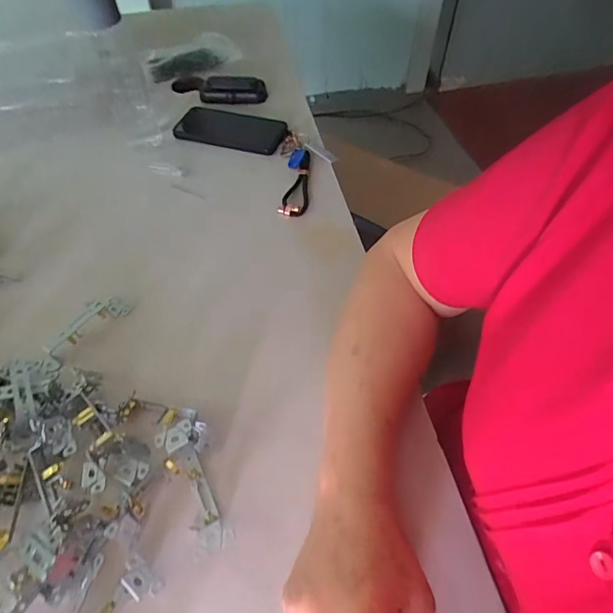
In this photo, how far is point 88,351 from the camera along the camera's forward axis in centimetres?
43.8

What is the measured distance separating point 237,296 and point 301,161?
9.27 inches

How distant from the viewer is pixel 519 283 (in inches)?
10.62

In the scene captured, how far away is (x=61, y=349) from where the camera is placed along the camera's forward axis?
43.0 centimetres

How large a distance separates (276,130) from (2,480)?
1.882 ft

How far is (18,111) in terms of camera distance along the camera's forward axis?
617 mm

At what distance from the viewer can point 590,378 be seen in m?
0.208

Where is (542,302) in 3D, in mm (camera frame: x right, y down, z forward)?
(139, -2, 248)

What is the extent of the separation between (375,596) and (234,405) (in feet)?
0.690

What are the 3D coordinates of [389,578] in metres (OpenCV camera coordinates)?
(0.052, 0.169, 0.260)

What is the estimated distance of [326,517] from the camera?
30.3 centimetres

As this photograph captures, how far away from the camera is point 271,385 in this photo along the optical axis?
426mm

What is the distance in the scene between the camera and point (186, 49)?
2.610ft

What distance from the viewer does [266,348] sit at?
449mm

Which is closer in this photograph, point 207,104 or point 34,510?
point 34,510

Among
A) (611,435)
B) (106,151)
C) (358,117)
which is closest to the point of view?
(611,435)

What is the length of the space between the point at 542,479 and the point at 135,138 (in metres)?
0.662

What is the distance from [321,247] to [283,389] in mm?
172

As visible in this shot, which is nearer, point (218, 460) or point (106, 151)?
point (218, 460)

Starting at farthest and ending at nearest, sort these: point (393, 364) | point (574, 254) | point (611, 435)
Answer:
point (393, 364)
point (574, 254)
point (611, 435)

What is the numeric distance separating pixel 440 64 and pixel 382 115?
367mm

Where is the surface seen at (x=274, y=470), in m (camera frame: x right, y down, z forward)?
(-0.028, 0.146, 0.373)

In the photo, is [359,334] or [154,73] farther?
[154,73]
